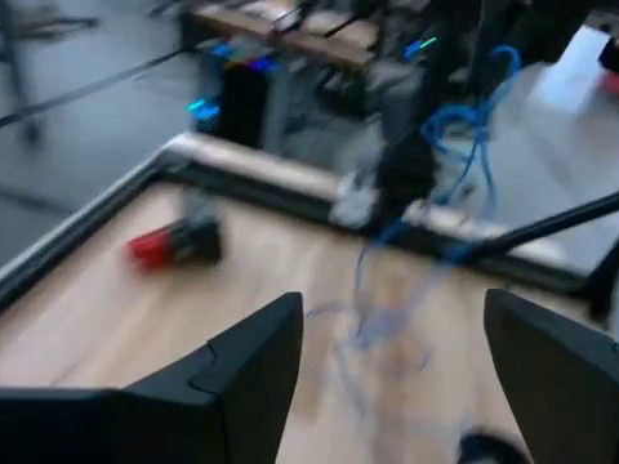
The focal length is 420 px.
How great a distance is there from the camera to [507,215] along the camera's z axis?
242.4cm

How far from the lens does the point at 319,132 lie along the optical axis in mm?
2967

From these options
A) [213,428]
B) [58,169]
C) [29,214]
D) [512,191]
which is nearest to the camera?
[213,428]

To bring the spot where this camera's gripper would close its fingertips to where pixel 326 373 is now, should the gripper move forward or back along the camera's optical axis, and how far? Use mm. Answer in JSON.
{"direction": "forward", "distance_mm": 331}

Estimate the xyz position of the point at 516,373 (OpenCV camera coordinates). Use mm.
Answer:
(43, 30, 83)

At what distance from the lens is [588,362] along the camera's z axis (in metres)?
0.061

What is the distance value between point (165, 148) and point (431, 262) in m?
0.469

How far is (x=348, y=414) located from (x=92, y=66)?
3335 millimetres

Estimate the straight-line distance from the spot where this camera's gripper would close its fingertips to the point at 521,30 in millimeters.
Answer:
202

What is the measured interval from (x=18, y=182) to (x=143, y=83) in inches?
56.35

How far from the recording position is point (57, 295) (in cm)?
45.5

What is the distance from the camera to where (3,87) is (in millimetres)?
2525

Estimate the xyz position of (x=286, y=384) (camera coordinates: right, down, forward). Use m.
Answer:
(-0.005, 0.033, 0.091)

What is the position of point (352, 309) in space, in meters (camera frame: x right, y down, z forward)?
(0.056, 0.098, 0.524)

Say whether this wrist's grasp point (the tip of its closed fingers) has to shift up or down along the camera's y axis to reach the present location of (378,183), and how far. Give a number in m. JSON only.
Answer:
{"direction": "up", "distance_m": 0.091}

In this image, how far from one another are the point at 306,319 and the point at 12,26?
6.689 ft

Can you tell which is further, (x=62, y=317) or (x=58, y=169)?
(x=58, y=169)

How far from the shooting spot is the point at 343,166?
8.508 feet

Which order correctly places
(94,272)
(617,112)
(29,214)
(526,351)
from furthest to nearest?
(617,112)
(29,214)
(94,272)
(526,351)

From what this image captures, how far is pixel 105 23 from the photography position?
12.808 feet

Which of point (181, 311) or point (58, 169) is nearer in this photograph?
point (181, 311)

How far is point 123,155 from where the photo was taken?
2213 millimetres

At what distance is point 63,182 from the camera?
75.97 inches

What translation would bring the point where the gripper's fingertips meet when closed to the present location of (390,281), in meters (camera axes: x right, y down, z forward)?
(0.094, 0.051, 0.477)

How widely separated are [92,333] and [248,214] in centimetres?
27.8

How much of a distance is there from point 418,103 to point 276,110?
176.4 centimetres

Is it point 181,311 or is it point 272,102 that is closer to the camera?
point 181,311
